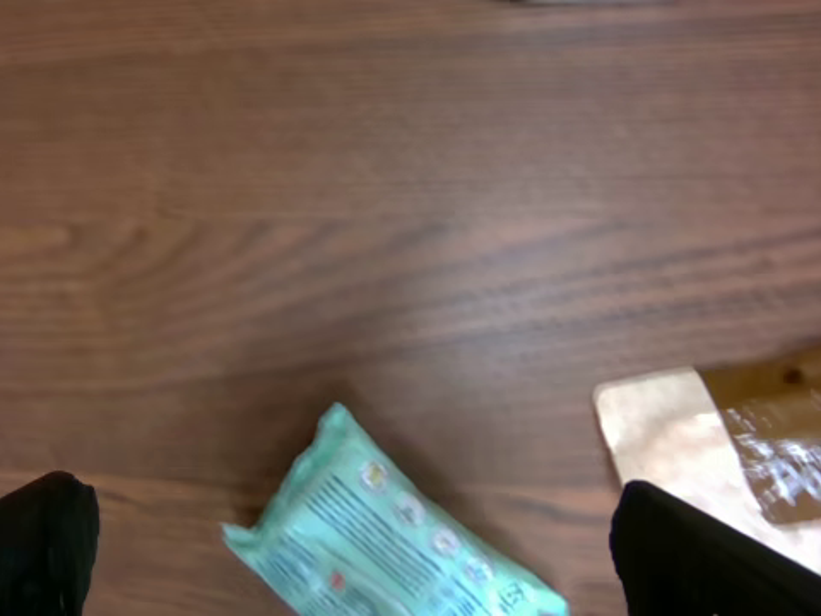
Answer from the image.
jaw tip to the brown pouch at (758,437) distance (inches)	8.1
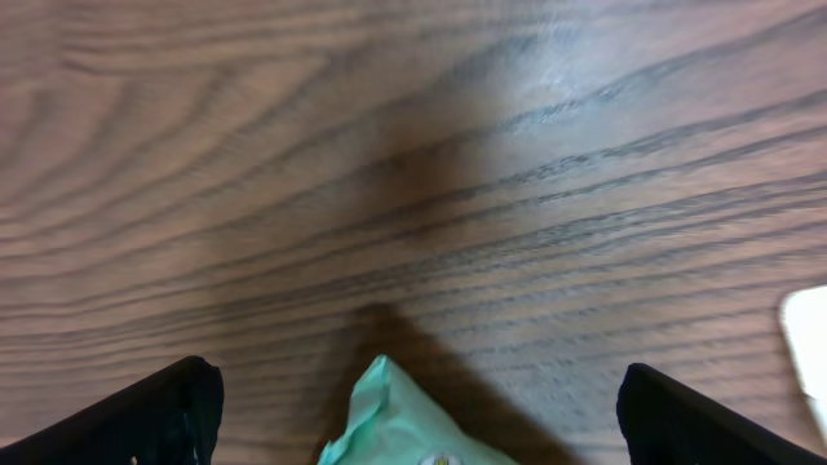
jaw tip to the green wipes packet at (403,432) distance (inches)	0.8
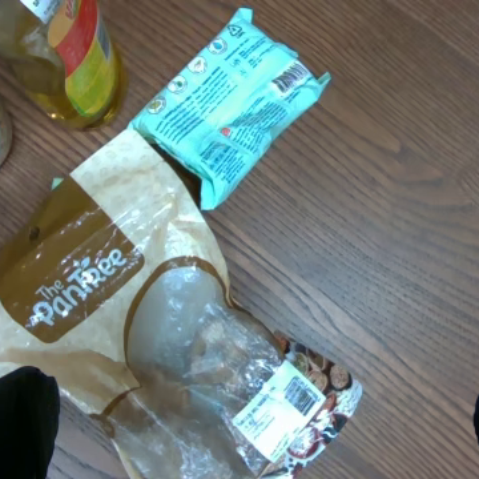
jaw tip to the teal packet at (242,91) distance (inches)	8.8
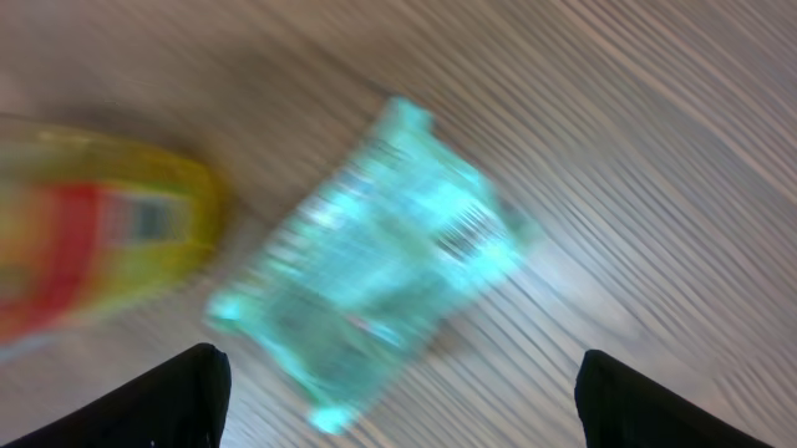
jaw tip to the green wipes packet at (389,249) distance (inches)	3.2
